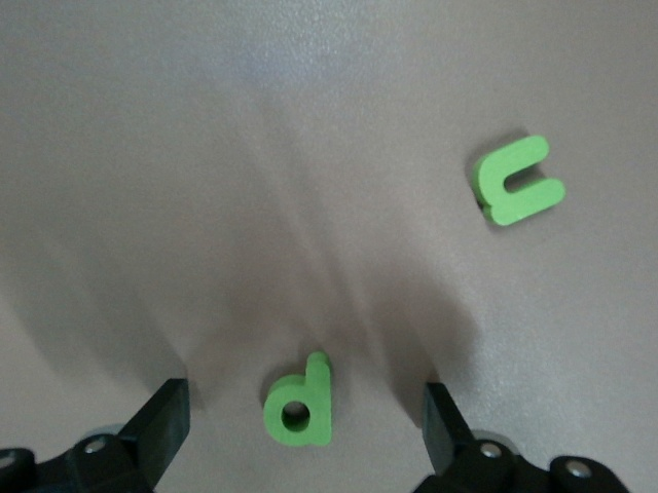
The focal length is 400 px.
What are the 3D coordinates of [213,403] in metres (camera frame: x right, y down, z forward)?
(-0.044, 0.057, 0.148)

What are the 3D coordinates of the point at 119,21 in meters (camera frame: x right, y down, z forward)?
(-0.069, -0.075, 0.129)

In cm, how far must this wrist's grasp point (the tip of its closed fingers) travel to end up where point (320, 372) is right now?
3.1

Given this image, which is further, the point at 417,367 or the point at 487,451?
the point at 417,367

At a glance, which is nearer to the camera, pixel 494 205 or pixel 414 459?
pixel 494 205

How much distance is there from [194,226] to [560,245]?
4.96 inches

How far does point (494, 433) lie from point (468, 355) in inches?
1.28

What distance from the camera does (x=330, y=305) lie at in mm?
141

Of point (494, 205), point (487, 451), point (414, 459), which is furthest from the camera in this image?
point (414, 459)

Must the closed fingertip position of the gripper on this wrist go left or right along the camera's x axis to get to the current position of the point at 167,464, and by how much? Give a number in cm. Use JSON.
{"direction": "left", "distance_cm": 4.4}

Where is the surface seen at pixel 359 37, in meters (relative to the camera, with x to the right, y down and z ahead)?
(0.009, -0.069, 0.127)

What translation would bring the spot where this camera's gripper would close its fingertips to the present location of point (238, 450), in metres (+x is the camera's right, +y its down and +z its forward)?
(-0.026, 0.014, -0.013)

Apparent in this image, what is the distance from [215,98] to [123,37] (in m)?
0.04

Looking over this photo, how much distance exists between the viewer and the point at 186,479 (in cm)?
15.3

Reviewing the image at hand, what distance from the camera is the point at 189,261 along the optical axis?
140 millimetres

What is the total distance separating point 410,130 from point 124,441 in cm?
12.8

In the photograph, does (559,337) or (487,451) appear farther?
(559,337)

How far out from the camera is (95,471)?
0.09m

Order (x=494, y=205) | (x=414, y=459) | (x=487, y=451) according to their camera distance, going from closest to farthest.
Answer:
1. (x=487, y=451)
2. (x=494, y=205)
3. (x=414, y=459)

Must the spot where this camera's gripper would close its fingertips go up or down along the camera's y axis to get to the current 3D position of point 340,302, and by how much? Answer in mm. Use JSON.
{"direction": "up", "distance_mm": 44}

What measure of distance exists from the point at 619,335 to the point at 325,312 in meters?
0.10

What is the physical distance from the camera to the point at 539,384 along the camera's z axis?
14.3 cm

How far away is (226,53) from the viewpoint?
12.9cm

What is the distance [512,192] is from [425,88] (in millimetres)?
45

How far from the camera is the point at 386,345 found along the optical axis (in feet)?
0.47

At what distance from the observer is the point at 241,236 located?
13.8 cm

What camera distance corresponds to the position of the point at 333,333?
14.3 centimetres
